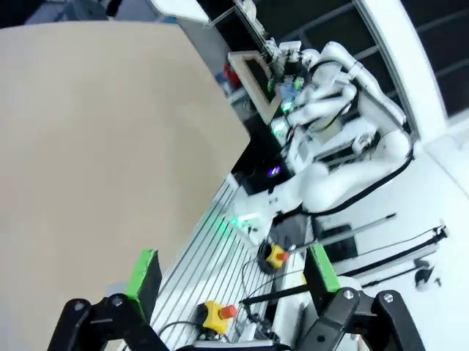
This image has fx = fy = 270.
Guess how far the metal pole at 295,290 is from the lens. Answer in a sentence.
The metal pole at 295,290 lies at roughly 72.4 centimeters from the camera.

